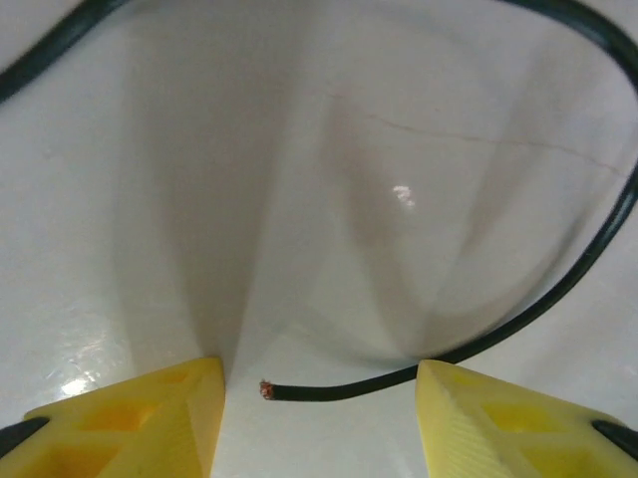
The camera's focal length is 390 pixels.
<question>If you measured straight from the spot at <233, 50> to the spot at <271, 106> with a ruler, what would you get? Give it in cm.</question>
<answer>~1.1 cm.</answer>
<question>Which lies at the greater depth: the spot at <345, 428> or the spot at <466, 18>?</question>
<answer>The spot at <345, 428>.</answer>
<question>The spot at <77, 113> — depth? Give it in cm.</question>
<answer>~6.5 cm.</answer>
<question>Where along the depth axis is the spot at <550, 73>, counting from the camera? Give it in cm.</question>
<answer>~7.6 cm.</answer>
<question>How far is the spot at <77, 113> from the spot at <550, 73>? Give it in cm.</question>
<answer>~8.8 cm.</answer>
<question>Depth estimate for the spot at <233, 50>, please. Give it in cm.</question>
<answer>~6.5 cm.</answer>
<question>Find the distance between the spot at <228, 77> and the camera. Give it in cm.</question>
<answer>~6.7 cm.</answer>
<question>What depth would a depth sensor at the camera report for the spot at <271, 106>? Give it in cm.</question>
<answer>~7.0 cm.</answer>
